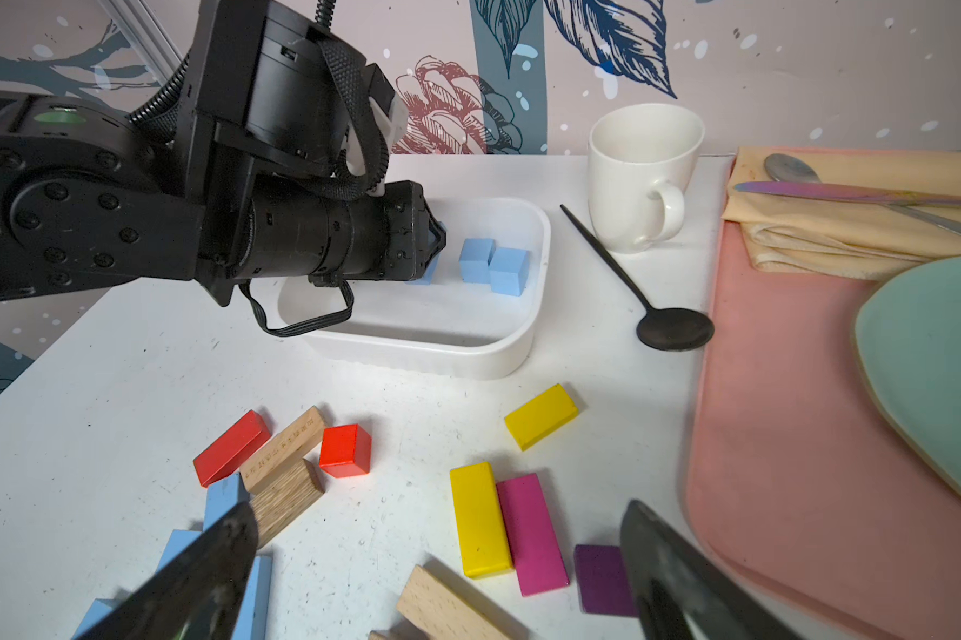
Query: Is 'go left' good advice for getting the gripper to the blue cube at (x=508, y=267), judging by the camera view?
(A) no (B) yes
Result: (A)
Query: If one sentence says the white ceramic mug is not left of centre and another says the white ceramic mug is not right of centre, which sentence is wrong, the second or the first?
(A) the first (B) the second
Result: (B)
